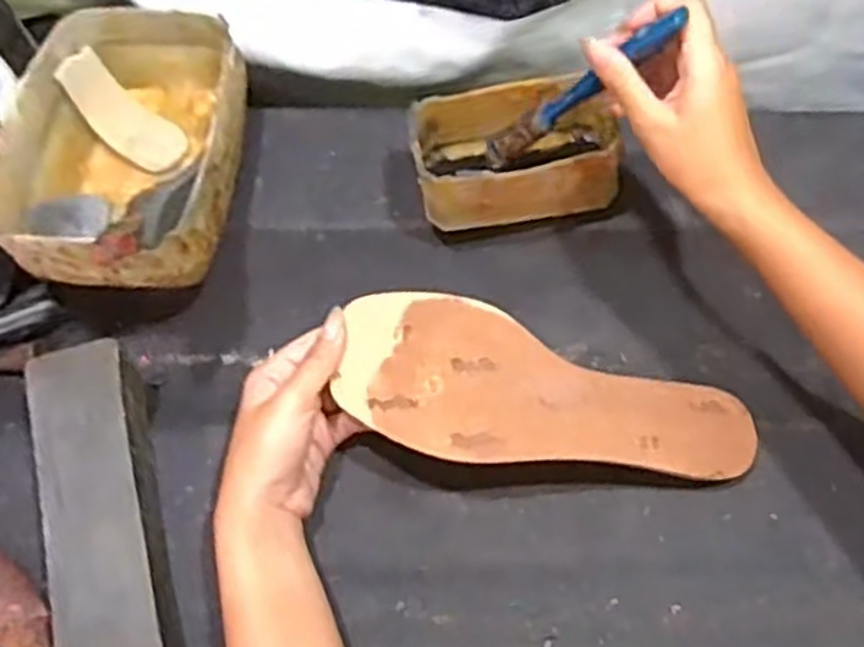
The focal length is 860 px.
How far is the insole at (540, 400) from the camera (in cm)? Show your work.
Edge pixels: (344, 325), (755, 462)
Actual span across the line of sight ≈ 23.7 cm
Apparent span = √((755 - 344)² + (462 - 325)²) = 433 px
Depth = focal length × actual span / apparent span = 860 × 23.7 / 433 = 47.1 cm
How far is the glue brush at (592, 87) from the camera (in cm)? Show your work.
Edge pixels: (487, 161), (687, 12)
Actual span across the line of sight ≈ 14.2 cm
Apparent span = √((687 - 487)² + (161 - 12)²) = 249 px
Depth = focal length × actual span / apparent span = 860 × 14.2 / 249 = 49.0 cm
